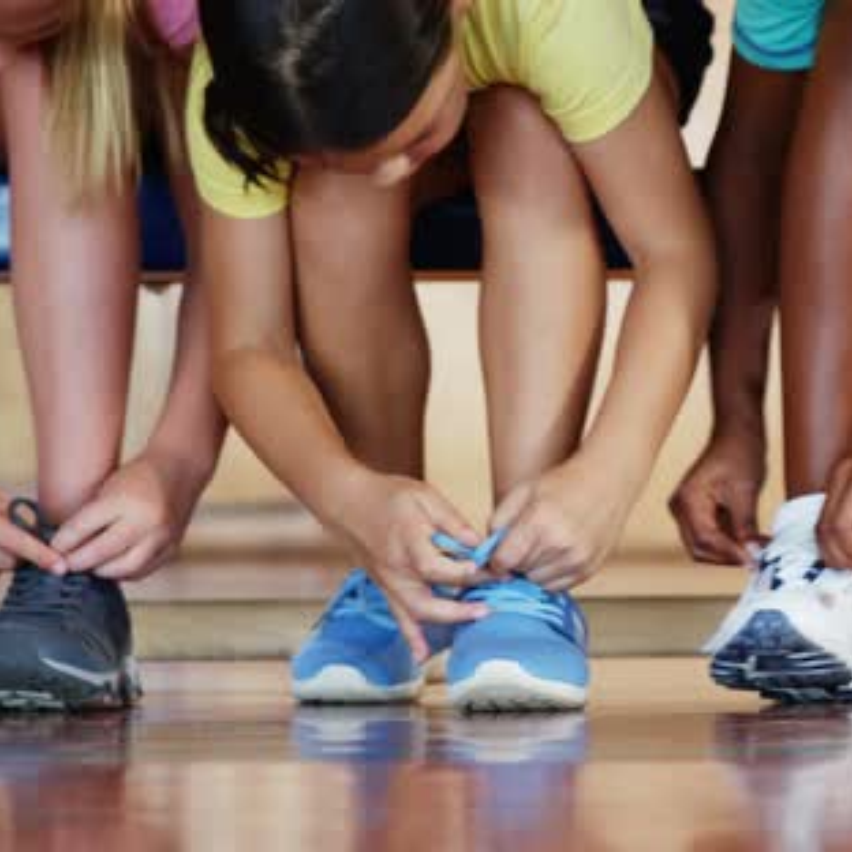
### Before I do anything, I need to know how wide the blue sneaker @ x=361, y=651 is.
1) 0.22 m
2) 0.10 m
2

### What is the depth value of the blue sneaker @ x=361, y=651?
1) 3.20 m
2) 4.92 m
1

